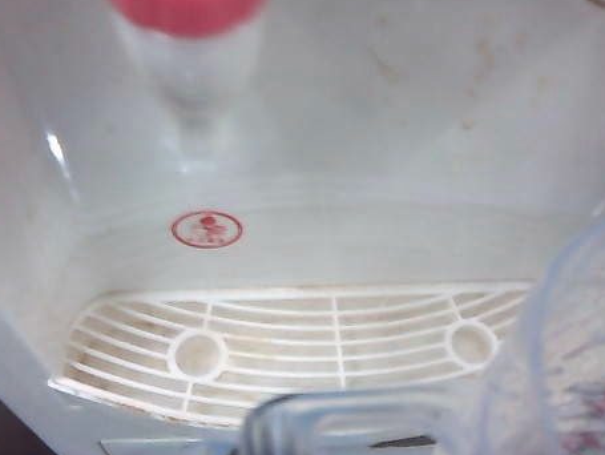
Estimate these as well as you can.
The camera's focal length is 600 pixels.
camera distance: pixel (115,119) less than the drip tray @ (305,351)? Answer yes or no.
yes

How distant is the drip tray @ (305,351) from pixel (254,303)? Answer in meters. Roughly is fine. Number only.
0.03

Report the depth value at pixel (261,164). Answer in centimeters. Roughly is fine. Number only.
20

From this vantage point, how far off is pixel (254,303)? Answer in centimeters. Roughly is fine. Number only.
27

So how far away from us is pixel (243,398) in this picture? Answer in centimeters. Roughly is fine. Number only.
24

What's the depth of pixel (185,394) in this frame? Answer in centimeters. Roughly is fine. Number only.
24

